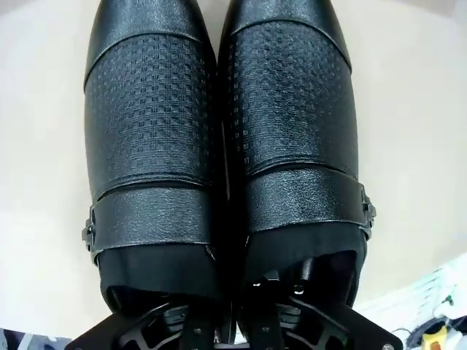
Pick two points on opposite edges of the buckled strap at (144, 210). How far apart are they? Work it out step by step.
Actual span: about 2.2 cm
Edge pixels: (141, 188), (150, 244)
Apparent span = sqrt((150 - 141)^2 + (244 - 188)^2) = 57 px
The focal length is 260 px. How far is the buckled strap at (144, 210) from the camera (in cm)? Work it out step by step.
Depth = focal length * actual span / apparent span = 260 * 2.2 / 57 = 10.0 cm
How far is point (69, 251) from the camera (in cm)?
19.5
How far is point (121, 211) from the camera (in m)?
0.10
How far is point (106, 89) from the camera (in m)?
0.11
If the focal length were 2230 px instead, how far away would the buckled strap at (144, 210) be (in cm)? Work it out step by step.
Depth = focal length * actual span / apparent span = 2230 * 2.2 / 57 = 86.1 cm
